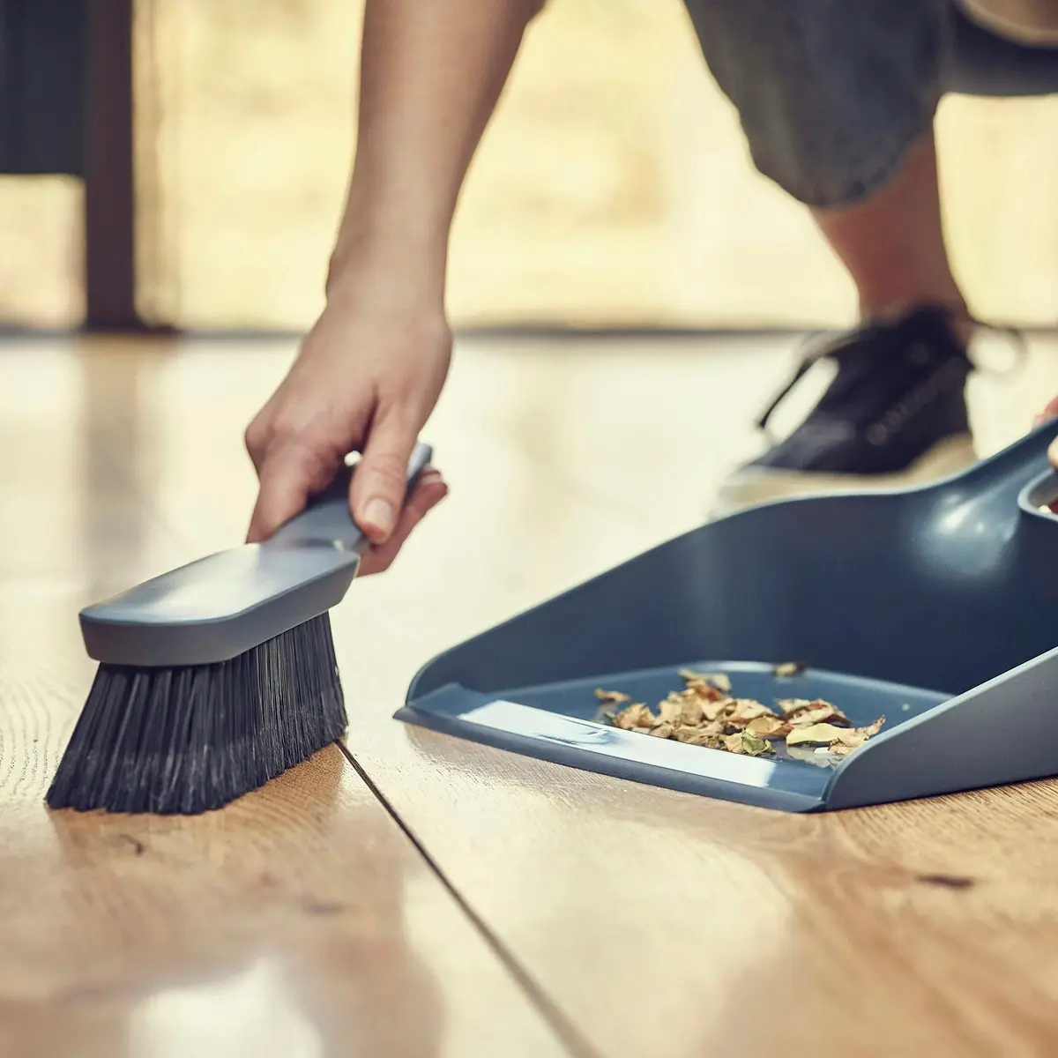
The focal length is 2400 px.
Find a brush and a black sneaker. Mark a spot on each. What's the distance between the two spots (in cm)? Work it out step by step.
Brush: pixel (218, 668), depth: about 95.8 cm
Black sneaker: pixel (871, 418), depth: about 169.3 cm
Difference across the image: about 38.9 cm
Depth difference = 169.3 - 95.8 = 73.5 cm
Distance = sqrt(difference across the image^2 + depth difference^2) = sqrt(38.9^2 + 73.5^2) = 83.2 cm
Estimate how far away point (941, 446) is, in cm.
170.6
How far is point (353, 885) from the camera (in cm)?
88.2
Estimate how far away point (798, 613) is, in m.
1.198
